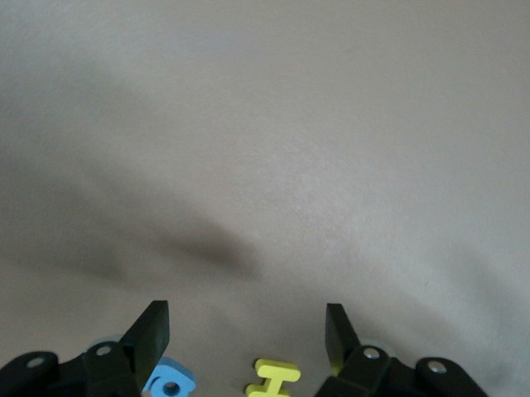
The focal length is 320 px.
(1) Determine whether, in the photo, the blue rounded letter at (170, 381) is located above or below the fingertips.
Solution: below
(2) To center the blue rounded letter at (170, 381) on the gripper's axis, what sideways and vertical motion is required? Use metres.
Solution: 0.051 metres to the left, 0.053 metres down
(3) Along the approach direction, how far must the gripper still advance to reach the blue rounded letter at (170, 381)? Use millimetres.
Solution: 30 millimetres
